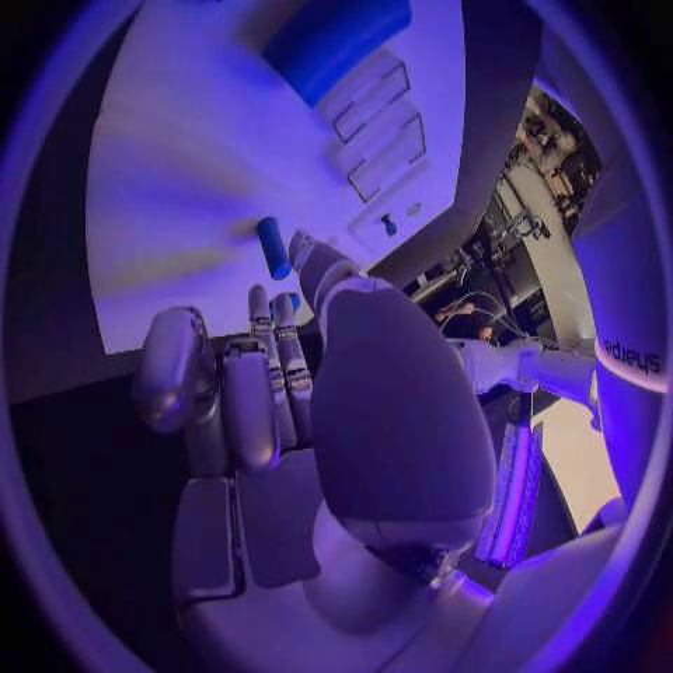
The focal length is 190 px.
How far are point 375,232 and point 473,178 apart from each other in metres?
0.203

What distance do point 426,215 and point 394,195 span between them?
127 millimetres

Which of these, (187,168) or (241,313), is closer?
(187,168)

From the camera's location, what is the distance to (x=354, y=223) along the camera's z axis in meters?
0.202

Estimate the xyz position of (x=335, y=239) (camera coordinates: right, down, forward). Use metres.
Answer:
(0.005, -0.092, 0.212)

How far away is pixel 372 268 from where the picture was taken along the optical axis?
352 millimetres

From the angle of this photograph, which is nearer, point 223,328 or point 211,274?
point 211,274

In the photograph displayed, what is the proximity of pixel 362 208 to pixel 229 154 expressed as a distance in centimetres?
14.4

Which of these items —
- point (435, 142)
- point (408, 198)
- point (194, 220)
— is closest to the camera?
point (194, 220)

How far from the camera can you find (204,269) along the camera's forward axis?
0.458 feet

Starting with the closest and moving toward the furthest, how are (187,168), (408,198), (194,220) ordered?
(187,168)
(194,220)
(408,198)

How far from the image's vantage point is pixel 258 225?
0.135 metres

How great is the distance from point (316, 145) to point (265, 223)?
0.060 m

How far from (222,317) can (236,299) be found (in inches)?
1.43

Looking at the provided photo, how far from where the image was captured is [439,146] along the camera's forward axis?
14.1cm

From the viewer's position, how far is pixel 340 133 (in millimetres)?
93

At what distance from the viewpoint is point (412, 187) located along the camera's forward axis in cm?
18.1

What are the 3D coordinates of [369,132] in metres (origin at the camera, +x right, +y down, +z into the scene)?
(0.026, -0.110, 0.097)

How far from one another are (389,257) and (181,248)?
0.339 m

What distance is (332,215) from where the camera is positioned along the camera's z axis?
176 millimetres

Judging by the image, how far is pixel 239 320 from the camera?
0.257m

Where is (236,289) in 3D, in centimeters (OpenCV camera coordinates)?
(-10.7, -4.2, 19.4)

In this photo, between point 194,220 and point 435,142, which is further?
point 435,142
